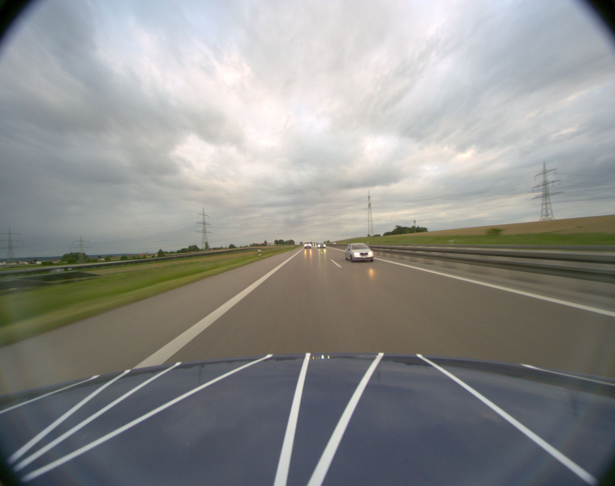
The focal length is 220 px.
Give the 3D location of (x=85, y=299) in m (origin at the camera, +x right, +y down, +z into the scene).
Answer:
(-7.27, 1.77, 7.03)

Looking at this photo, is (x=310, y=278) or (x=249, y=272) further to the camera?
(x=249, y=272)

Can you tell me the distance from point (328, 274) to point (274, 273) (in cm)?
326

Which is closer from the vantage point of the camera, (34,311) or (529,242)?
(34,311)

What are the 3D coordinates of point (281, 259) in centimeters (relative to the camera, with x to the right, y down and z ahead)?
(-281, 147, 2280)

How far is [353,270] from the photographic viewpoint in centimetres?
1236

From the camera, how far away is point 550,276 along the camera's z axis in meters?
6.29

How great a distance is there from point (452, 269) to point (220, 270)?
45.2ft

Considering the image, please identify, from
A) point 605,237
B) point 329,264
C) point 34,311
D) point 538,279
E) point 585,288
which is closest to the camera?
point 34,311

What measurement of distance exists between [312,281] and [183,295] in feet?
15.9

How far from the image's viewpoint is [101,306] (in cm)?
625

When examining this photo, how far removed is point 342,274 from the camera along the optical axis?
11.0 meters

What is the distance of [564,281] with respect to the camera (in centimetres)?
589

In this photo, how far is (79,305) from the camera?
6820 mm

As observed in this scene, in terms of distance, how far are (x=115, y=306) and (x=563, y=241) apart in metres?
36.6

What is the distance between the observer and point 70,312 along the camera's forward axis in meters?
5.78

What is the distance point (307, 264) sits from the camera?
1672cm

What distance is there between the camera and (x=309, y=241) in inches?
2560

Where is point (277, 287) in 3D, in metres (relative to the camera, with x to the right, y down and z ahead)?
(-1.20, 1.63, 8.36)

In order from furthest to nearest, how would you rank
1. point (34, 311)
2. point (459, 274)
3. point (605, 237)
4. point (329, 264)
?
point (605, 237) > point (329, 264) > point (459, 274) > point (34, 311)

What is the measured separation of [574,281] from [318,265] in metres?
11.7

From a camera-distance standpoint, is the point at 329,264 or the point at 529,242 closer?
the point at 329,264

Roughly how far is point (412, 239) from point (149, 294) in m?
61.8
